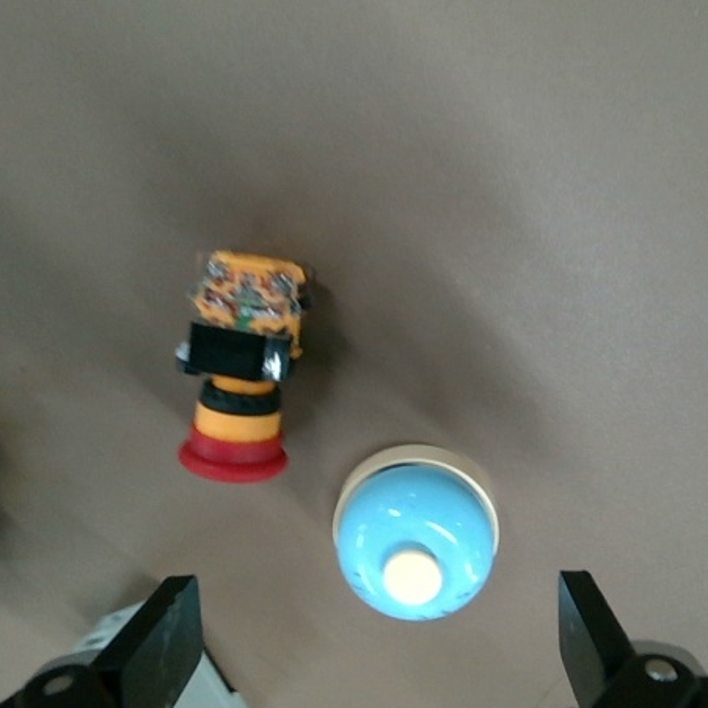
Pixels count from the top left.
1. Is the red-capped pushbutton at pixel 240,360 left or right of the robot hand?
Left.
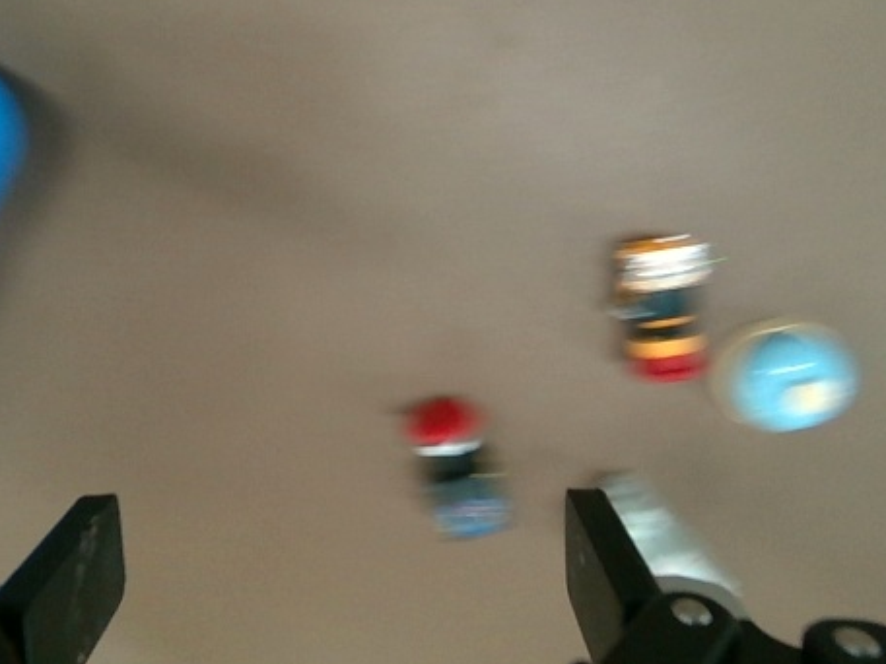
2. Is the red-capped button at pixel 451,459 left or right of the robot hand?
Right.
